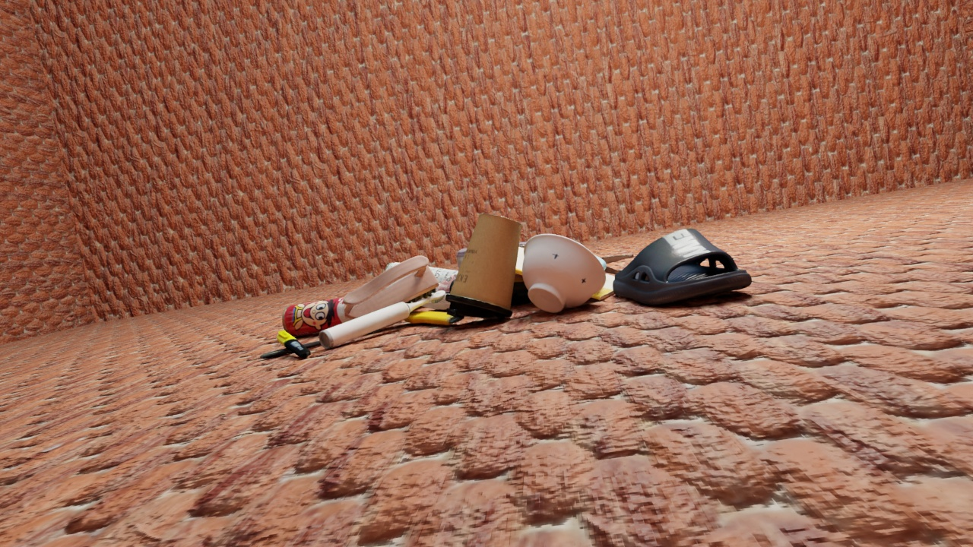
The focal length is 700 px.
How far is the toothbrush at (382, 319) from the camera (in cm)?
100.6
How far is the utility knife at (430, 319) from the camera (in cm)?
100.8
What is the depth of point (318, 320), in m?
1.109
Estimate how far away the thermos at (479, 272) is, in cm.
93.9
